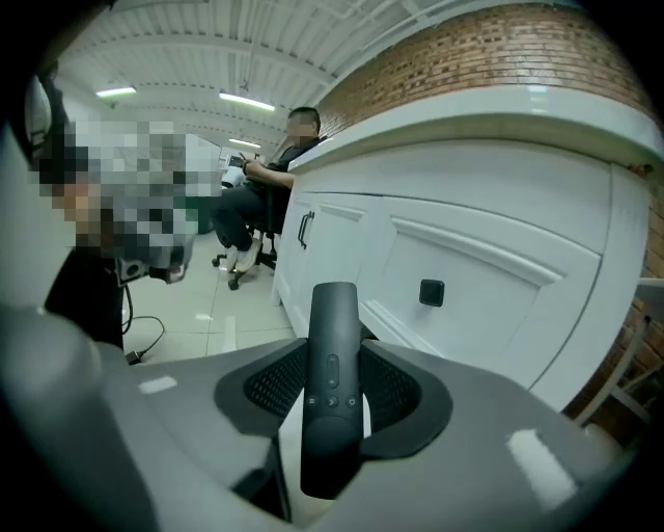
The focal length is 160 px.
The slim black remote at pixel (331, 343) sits 9.8 centimetres from the camera.
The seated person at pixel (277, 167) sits 86.6 centimetres from the camera.
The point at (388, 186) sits 24.2 centimetres from the camera.
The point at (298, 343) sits 9.3 centimetres from the camera.
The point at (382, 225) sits 25.0 centimetres from the camera.
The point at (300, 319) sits 51.9 centimetres from the camera.
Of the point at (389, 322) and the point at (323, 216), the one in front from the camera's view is the point at (389, 322).
